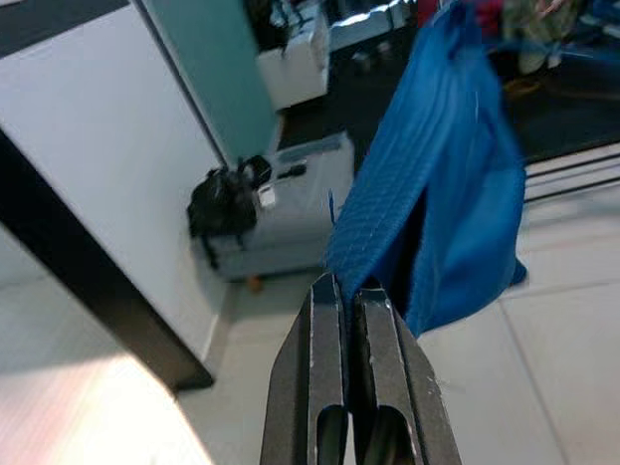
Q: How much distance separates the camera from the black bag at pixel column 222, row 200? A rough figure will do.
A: 118 centimeters
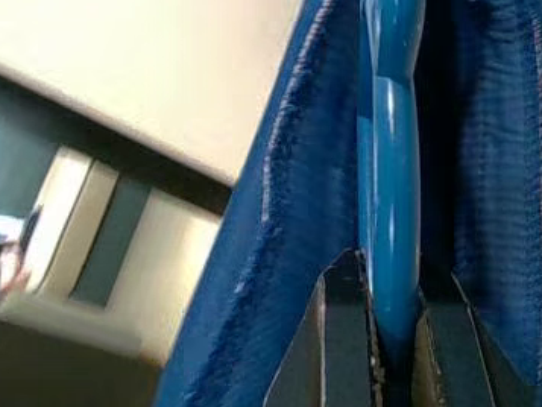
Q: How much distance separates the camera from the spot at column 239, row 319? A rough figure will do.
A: 10 centimeters
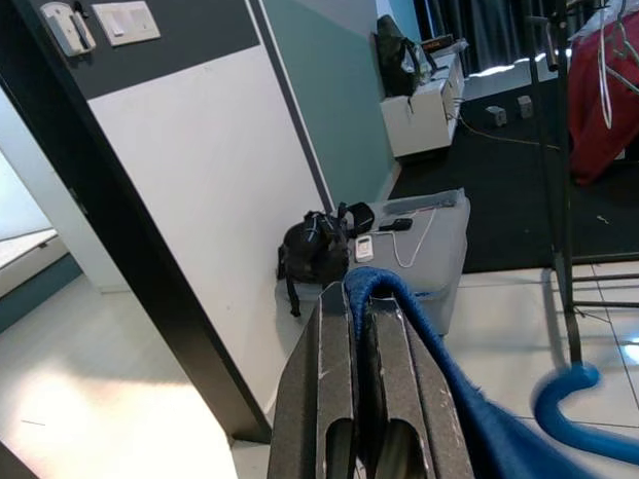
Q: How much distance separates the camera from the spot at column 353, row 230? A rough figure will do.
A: 129 centimeters
